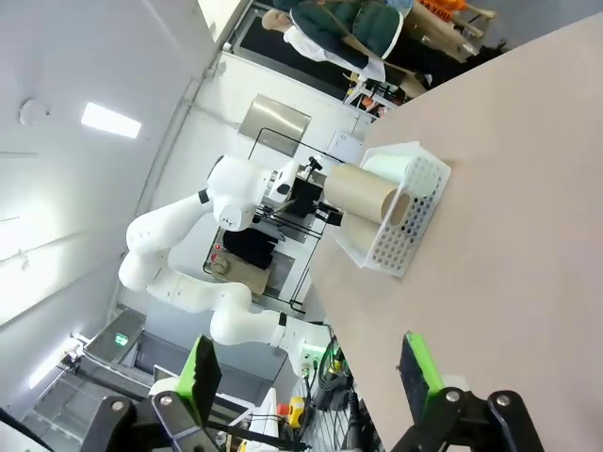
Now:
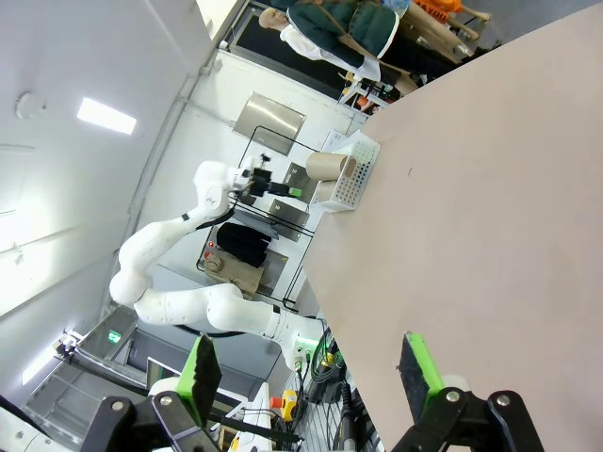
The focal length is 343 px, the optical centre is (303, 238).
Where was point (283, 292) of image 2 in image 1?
[290, 293]
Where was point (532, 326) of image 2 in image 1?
[543, 349]
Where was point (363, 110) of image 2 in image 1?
[368, 111]
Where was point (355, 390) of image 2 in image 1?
[362, 399]
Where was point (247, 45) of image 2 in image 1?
[250, 47]
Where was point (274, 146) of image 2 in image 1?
[280, 148]
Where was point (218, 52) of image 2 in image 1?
[221, 54]
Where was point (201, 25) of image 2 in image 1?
[204, 27]
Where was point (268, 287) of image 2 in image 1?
[275, 289]
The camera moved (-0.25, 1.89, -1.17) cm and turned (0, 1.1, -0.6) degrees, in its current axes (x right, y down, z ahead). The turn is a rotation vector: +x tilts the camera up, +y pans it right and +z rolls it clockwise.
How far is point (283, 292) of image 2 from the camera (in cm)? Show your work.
Match in image 1: (290, 293)
Lens distortion: small
Without the rotation = (290, 293) rotated by (0, -1.1, 0.6) degrees = (283, 293)
Shift in y = 293 - 292 = 1 px, too small to triangulate
Estimated depth ≈ 435.3 cm
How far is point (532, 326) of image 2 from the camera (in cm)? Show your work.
Match in image 1: (543, 349)
Lens distortion: too large to triangulate
Estimated depth ≈ 24.1 cm
